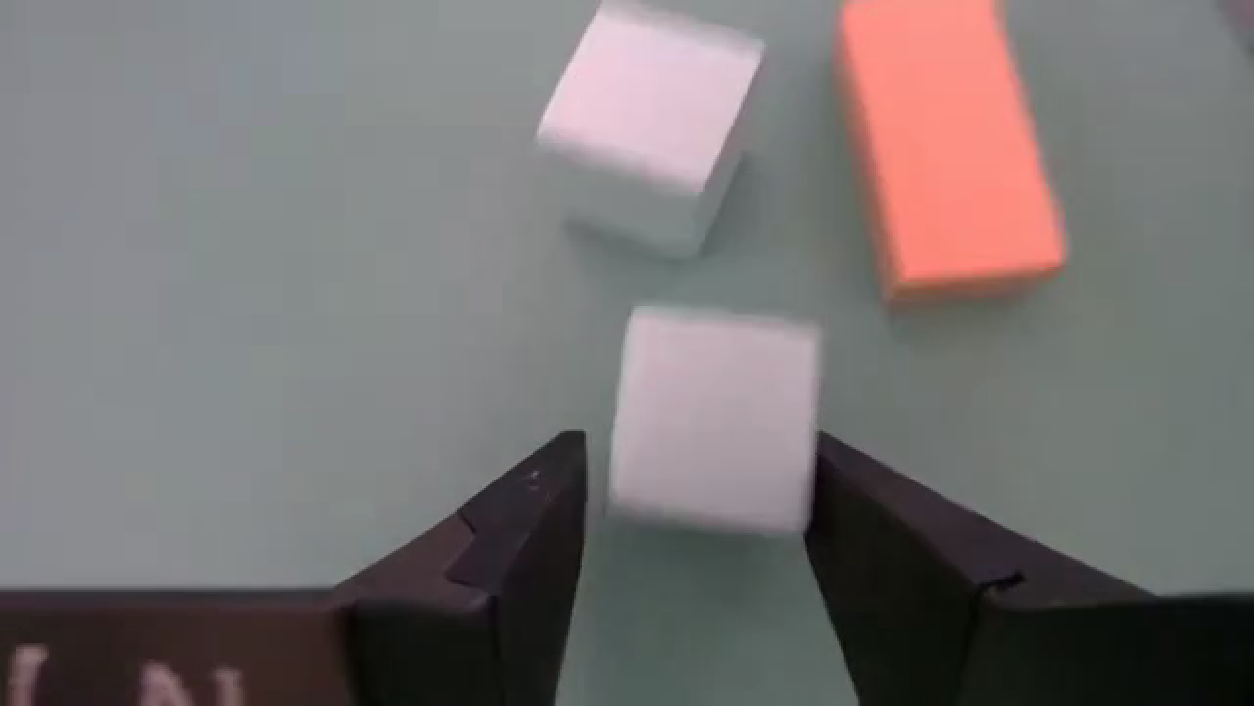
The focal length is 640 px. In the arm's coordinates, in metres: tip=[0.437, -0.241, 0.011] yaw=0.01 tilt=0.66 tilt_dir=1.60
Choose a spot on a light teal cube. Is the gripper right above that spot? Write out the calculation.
Light teal cube: at (716, 416)
Where the gripper would land: (690, 469)
Offset right in the image ≈ 0.003 m
Offset up in the image ≈ 0.005 m
Image right, in the arm's axes = (cos(yaw), sin(yaw)) = (cos(0.01), sin(0.01)) = (1.000, 0.010)
Image up, in the arm's axes = (-sin(yaw), cos(yaw)) = (-0.010, 1.000)
Move = offset right × image right + offset up × image up = 0.003 × (1.000, 0.010) + 0.005 × (-0.010, 1.000) = (0.003, 0.005) m
Goal = tip + move = (0.437, -0.241) + (0.003, 0.005) = (0.440, -0.236) m
Length of the move = √(0.003² + 0.005²) = 0.006 m
Lined up (within 0.02 m)? 0.006 < 0.02, so yes
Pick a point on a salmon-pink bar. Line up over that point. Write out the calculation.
Salmon-pink bar: at (949, 136)
Where the gripper would land: (690, 469)
Offset right in the image ≈ 0.051 m
Offset up in the image ≈ 0.060 m
Image right, in the arm's axes = (cos(yaw), sin(yaw)) = (cos(0.01), sin(0.01)) = (1.000, 0.010)
Image up, in the arm's axes = (-sin(yaw), cos(yaw)) = (-0.010, 1.000)
Move = offset right × image right + offset up × image up = 0.051 × (1.000, 0.010) + 0.060 × (-0.010, 1.000) = (0.050, 0.061) m
Goal = tip + move = (0.437, -0.241) + (0.050, 0.061) = (0.487, -0.180) m
Length of the move = √(0.050² + 0.061²) = 0.079 m
Lined up before the move (within 0.02 m)? 0.079 ≥ 0.02, so no
